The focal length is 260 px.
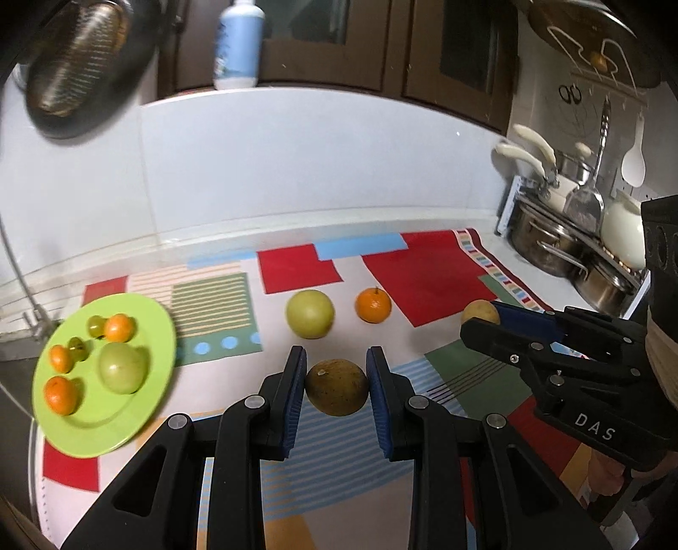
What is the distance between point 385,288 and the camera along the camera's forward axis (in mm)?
350

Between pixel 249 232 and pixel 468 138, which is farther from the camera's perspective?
pixel 468 138

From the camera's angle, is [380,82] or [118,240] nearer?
[118,240]

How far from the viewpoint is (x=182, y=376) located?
0.692 ft

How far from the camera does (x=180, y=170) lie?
0.892 feet

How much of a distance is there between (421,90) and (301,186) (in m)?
0.31

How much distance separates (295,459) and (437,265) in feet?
1.14

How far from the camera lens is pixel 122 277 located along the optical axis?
293 millimetres

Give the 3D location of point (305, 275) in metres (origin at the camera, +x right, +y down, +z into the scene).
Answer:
(-0.041, -0.016, 0.352)

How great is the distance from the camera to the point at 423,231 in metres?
0.47

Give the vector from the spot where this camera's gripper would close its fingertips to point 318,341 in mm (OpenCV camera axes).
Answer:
(-19, 22, 137)

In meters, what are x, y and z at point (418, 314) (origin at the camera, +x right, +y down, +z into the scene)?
(0.104, 0.034, 0.314)

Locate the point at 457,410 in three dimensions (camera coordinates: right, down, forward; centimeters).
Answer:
(11.5, 11.8, 20.9)

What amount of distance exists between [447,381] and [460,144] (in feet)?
1.38

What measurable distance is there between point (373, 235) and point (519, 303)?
275mm

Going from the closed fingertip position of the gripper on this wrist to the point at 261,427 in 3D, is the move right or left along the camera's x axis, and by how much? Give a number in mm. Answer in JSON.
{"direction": "left", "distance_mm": 23}

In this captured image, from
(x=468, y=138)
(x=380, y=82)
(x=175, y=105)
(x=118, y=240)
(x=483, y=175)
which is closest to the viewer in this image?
(x=175, y=105)

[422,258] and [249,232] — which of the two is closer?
[249,232]

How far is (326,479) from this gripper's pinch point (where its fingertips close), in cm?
11.3

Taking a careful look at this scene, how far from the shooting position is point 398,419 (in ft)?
0.24

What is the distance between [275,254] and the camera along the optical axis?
368 mm

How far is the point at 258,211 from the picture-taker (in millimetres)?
356

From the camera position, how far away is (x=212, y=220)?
335 mm

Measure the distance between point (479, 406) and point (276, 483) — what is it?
19.9 centimetres

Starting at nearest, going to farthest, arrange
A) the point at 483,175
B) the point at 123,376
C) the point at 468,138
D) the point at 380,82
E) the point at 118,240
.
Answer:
the point at 123,376
the point at 118,240
the point at 380,82
the point at 468,138
the point at 483,175

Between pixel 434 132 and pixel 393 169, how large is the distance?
0.348ft

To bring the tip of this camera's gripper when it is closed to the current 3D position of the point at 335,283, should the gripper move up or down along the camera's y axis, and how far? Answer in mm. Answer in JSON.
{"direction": "up", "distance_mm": 40}
